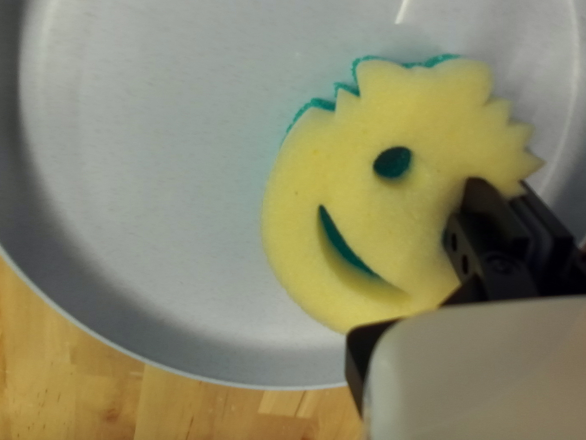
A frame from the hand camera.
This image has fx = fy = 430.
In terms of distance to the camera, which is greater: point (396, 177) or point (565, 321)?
point (396, 177)
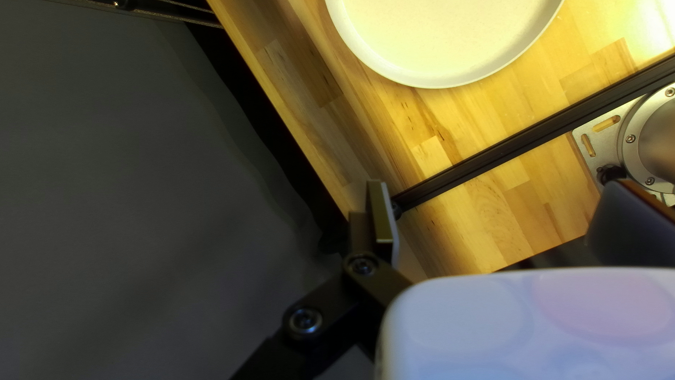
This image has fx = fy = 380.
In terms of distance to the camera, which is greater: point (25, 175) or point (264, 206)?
point (264, 206)
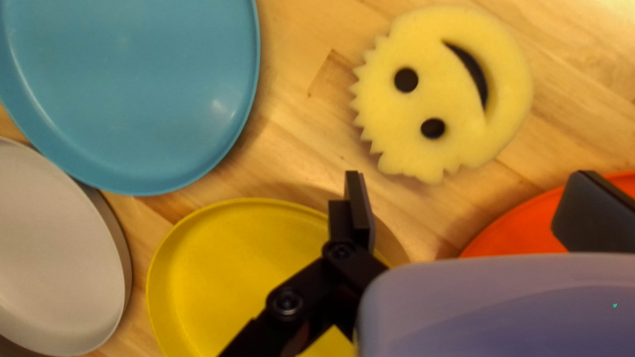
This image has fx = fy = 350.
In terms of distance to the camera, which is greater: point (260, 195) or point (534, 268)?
point (260, 195)
